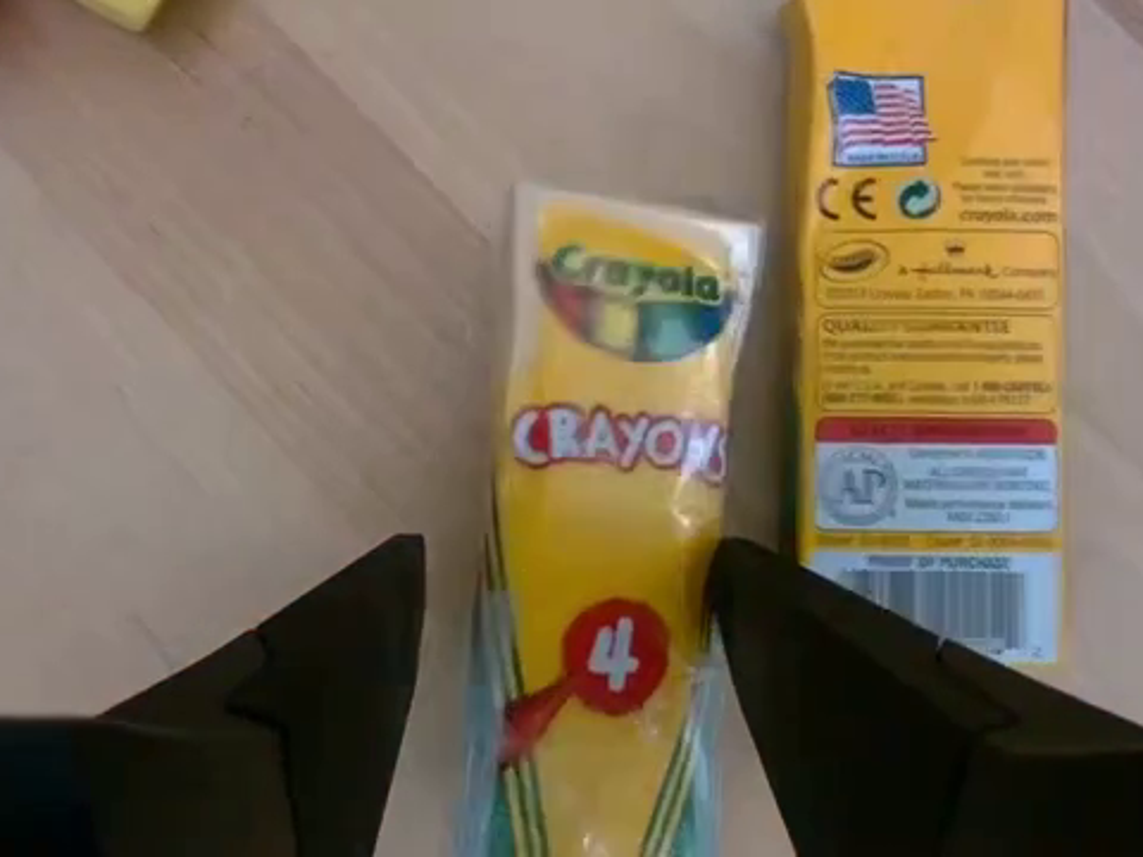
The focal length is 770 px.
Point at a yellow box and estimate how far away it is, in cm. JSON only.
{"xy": [925, 310], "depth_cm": 10.5}
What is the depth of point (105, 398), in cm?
12.6
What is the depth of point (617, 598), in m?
0.10
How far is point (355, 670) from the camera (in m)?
0.07
